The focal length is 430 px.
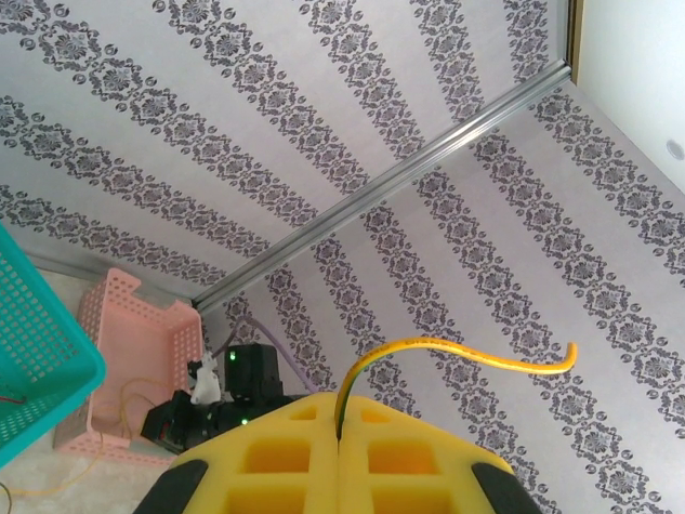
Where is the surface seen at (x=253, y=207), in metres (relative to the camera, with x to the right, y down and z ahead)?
(-0.177, -0.099, 0.846)

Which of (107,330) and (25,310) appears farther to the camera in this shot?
(107,330)

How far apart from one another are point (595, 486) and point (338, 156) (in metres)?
0.692

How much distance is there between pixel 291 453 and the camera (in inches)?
2.85

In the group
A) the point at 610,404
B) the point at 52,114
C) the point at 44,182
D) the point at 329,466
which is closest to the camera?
the point at 329,466

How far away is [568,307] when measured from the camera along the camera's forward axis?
72.6cm

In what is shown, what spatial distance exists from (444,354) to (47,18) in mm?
749

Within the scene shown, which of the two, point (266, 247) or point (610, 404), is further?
point (266, 247)

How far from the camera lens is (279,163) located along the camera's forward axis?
0.774m

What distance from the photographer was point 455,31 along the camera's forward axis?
0.681 metres

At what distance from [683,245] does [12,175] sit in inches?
39.95

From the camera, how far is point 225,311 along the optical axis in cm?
103.3

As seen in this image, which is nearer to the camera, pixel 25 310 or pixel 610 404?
pixel 25 310

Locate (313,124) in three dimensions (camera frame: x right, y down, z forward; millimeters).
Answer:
(-50, -226, 729)

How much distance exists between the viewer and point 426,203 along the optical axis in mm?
886

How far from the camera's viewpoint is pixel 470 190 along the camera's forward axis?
0.854 m

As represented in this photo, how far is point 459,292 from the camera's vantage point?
81.1 cm

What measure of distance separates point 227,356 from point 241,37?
16.41 inches

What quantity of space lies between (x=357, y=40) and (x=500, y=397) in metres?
0.622

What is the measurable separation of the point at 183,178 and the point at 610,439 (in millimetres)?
798

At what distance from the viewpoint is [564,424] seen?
26.84 inches

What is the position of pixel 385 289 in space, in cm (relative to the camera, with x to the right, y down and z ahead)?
(8.8, 6.6, 87.4)

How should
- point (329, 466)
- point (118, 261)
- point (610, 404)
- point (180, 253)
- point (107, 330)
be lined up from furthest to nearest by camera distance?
point (180, 253), point (118, 261), point (107, 330), point (610, 404), point (329, 466)
